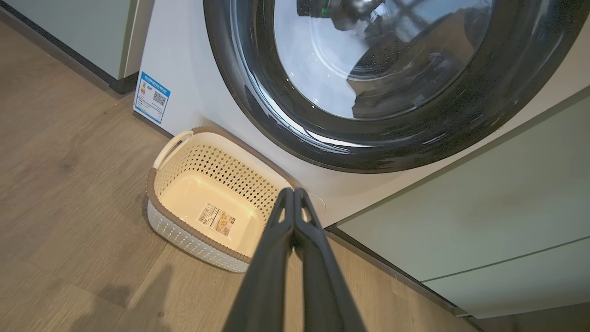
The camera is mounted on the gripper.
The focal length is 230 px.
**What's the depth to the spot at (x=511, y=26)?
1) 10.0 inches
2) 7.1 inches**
1)

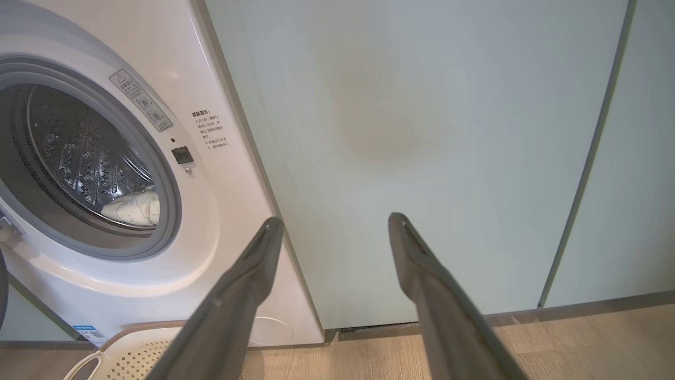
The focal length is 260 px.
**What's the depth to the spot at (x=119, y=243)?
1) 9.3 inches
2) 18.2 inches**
2)

